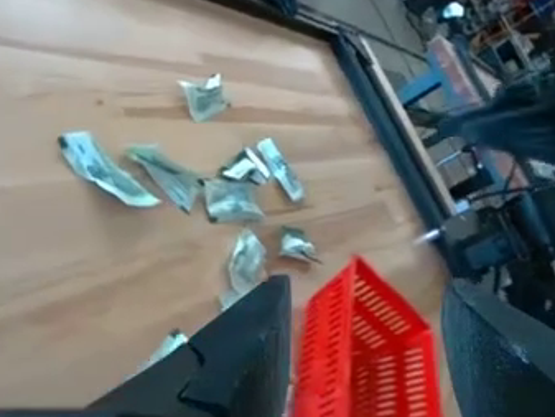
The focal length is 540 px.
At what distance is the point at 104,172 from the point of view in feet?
1.06

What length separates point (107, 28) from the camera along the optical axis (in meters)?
0.40

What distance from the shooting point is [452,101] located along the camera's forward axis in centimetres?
164.1

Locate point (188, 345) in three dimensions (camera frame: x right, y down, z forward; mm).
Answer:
(-12, 19, 76)

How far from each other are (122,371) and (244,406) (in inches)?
8.70

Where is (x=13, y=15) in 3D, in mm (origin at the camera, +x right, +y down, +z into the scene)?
(-158, -116, 336)

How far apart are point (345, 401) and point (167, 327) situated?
11.1 cm

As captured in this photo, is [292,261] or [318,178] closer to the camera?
[292,261]

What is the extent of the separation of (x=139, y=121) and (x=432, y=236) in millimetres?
448

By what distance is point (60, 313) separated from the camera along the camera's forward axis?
0.26 meters

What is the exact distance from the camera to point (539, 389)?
0.223ft

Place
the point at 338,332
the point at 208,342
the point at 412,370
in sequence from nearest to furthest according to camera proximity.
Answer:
the point at 208,342
the point at 338,332
the point at 412,370

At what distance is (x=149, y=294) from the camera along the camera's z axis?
30.9 centimetres

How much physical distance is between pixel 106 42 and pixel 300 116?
9.30 inches

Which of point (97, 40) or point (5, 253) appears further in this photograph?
point (97, 40)

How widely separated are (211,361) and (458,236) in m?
0.67

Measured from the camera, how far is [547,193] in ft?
2.08

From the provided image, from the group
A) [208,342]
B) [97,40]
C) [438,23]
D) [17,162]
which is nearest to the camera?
[208,342]

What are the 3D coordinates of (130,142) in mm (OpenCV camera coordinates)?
(-95, -43, 360)

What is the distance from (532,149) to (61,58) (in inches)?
12.80

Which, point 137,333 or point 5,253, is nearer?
point 5,253

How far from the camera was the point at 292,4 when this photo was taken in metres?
0.62

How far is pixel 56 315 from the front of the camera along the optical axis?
26.3cm
